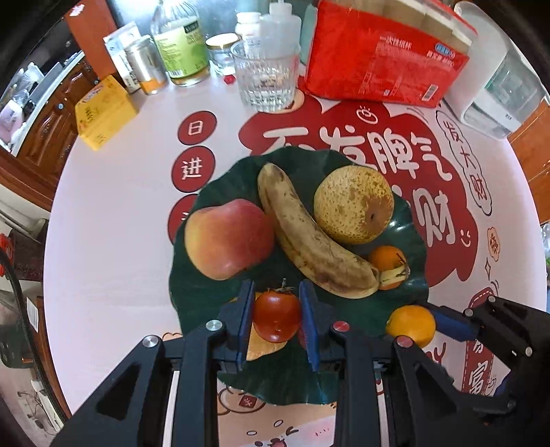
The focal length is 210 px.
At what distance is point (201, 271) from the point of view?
14.7 centimetres

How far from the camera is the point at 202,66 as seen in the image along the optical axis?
0.804 ft

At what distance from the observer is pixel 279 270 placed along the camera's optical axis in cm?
18.6

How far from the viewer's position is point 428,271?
0.631 feet

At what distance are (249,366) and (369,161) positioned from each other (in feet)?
0.84

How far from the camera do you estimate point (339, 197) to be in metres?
0.15

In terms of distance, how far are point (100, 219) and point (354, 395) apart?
0.999ft

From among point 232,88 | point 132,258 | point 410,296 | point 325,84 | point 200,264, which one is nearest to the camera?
point 200,264

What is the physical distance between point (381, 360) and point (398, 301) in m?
0.14

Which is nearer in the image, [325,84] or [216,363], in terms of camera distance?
[216,363]

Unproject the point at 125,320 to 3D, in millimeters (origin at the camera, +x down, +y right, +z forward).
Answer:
(96, -163, 177)

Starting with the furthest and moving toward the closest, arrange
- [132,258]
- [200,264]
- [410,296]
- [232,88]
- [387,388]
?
[232,88] > [132,258] > [410,296] > [200,264] > [387,388]

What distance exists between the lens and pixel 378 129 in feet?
0.80

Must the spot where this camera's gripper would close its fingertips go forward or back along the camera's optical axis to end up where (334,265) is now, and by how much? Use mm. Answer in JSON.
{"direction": "forward", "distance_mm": 19}

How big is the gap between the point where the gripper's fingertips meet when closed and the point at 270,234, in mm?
45

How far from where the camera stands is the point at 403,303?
16.9 cm

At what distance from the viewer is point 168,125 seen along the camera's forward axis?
245 mm

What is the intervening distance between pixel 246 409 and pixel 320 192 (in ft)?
0.72

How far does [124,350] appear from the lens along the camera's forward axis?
0.547 feet

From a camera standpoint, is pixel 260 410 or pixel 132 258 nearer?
pixel 260 410

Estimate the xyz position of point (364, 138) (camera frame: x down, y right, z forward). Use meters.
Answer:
(-0.124, 0.118, 0.238)

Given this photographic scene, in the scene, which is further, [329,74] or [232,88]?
[232,88]

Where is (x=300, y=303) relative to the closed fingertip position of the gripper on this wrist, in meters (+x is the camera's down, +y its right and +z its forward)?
(0.003, 0.015, -0.021)

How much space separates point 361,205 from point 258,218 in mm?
75

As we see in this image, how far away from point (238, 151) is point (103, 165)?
0.712 feet

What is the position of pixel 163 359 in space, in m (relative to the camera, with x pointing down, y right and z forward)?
(0.047, -0.041, 0.061)

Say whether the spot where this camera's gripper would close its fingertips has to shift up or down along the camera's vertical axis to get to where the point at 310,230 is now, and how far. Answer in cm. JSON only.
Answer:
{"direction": "up", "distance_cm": 3.7}
